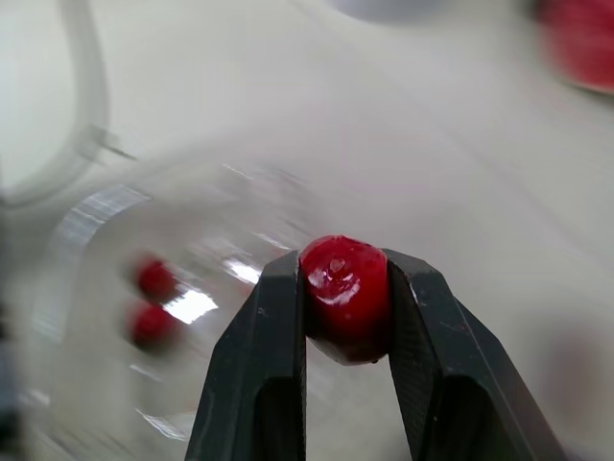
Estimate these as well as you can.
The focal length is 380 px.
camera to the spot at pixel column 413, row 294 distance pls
Approximately 2.7 in.
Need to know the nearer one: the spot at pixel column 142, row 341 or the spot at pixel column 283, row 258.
The spot at pixel column 283, row 258.
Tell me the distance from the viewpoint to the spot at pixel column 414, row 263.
Approximately 3.2 in.
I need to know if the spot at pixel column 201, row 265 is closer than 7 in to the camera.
Nope.
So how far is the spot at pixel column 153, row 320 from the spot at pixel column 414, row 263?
Approximately 8.6 in.
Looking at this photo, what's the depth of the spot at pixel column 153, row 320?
Approximately 9.9 in.
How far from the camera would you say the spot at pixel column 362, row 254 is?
Approximately 3.2 in.
